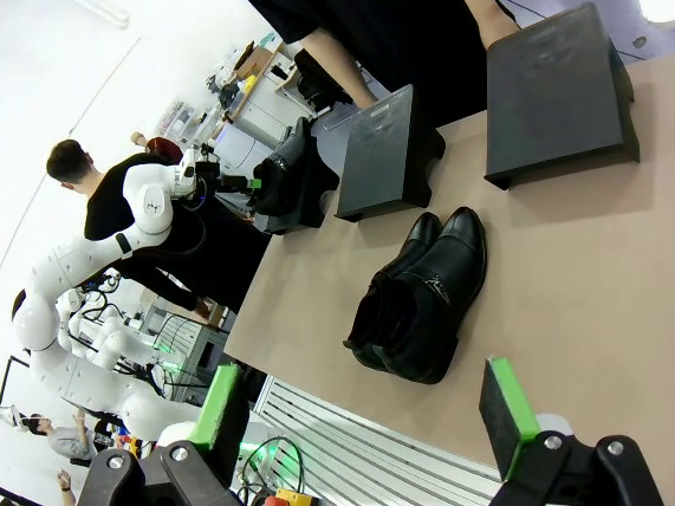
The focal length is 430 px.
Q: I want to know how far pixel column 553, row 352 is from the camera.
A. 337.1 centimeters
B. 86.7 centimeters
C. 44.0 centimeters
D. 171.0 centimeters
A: C. 44.0 centimeters
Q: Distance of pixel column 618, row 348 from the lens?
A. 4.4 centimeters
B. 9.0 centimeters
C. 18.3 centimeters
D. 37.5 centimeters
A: D. 37.5 centimeters
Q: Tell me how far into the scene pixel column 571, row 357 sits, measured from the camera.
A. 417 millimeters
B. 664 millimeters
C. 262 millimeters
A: A. 417 millimeters
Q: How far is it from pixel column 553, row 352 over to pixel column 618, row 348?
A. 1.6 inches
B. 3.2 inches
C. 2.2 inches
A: B. 3.2 inches
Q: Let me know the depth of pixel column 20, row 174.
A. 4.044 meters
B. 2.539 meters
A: A. 4.044 meters
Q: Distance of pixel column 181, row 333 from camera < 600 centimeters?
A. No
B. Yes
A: B. Yes
